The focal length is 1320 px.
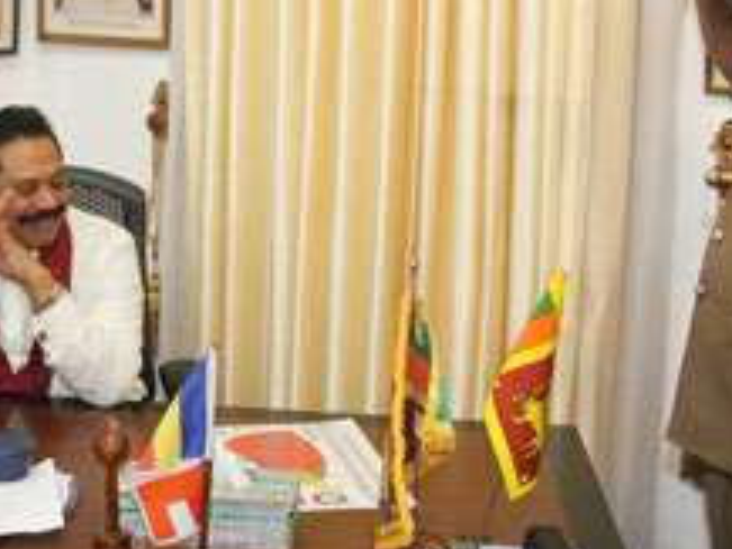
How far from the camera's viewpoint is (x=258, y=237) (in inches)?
135

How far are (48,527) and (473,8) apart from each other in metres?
1.76

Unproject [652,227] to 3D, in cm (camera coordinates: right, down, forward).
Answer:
(65, -11, 313)

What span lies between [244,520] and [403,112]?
1600mm

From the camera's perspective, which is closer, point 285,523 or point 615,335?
point 285,523

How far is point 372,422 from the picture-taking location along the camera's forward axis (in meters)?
2.41

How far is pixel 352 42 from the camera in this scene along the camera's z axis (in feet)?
10.6

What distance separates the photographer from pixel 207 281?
345 cm

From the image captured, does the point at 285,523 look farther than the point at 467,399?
No

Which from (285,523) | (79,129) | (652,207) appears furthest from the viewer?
(79,129)

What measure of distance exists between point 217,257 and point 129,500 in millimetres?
1551

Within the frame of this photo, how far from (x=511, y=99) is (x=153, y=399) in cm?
109

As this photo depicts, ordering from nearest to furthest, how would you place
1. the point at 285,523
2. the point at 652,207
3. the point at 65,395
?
the point at 285,523, the point at 65,395, the point at 652,207

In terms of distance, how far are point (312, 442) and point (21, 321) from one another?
28.5 inches

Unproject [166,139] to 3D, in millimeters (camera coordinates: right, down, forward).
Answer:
(-546, -370, 3570)

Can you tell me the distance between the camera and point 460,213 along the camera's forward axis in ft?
10.5

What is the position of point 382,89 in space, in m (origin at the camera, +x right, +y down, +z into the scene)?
(0.04, -0.45, 3.22)

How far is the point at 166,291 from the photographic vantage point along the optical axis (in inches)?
142

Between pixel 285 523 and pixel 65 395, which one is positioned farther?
pixel 65 395

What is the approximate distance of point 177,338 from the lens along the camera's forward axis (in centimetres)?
361

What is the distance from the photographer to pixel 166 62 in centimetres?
377

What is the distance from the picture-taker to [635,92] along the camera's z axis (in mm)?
3092

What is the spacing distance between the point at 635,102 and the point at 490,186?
38 cm
